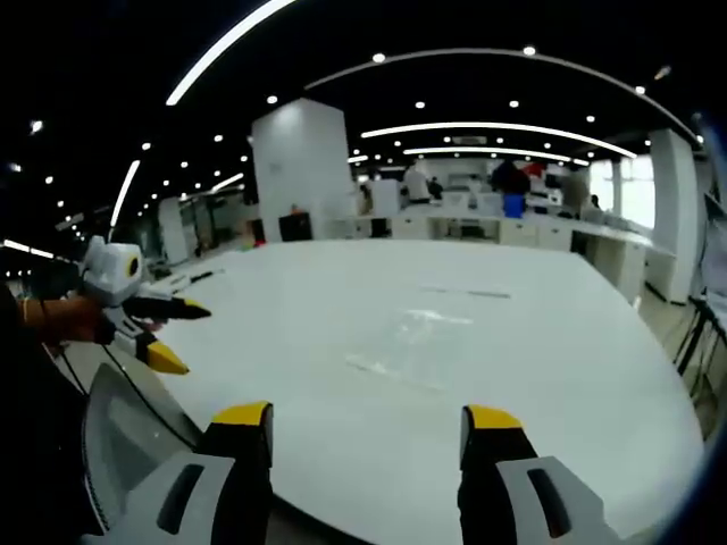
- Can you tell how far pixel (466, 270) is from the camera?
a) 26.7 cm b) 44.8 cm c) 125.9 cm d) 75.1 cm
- d
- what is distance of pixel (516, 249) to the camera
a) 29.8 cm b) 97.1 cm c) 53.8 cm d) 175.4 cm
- b
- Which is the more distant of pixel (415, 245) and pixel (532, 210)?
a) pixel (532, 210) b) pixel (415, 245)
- a
